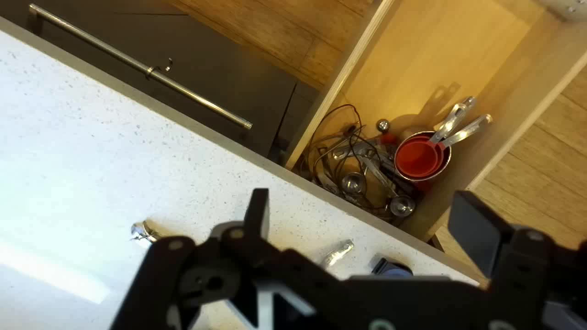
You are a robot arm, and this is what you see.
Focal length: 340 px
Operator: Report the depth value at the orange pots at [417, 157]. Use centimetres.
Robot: It's 55.2 centimetres away.
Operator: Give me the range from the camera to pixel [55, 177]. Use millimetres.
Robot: I'd say 473 millimetres.
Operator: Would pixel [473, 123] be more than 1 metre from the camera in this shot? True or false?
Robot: false
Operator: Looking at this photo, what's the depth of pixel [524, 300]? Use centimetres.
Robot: Somewhere near 7.8 centimetres.
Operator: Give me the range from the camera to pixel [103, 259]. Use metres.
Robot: 0.537 metres or so.
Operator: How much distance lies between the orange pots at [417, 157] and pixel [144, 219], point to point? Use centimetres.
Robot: Roughly 43.5 centimetres in a straight line.
